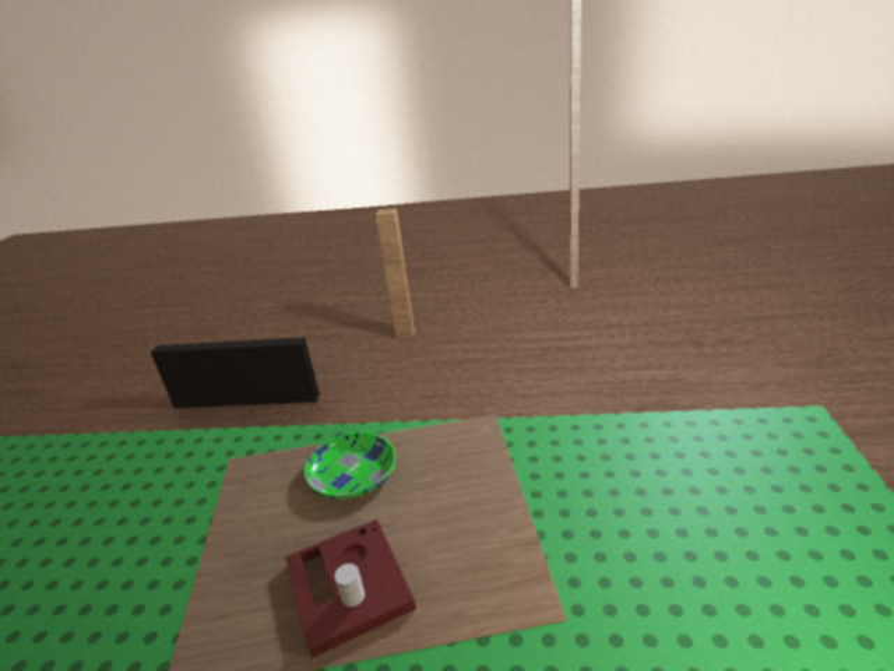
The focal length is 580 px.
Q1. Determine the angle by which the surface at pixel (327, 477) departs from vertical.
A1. 88 deg

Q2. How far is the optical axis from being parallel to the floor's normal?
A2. 60 deg

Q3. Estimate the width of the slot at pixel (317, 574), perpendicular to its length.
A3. 0.027 metres

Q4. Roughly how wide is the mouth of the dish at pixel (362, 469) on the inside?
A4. 0.144 metres

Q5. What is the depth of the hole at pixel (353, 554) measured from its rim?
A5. 0.006 metres

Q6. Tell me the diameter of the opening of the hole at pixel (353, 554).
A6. 0.034 metres

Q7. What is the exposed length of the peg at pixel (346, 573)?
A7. 0.043 metres

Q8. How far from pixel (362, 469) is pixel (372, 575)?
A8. 0.226 metres

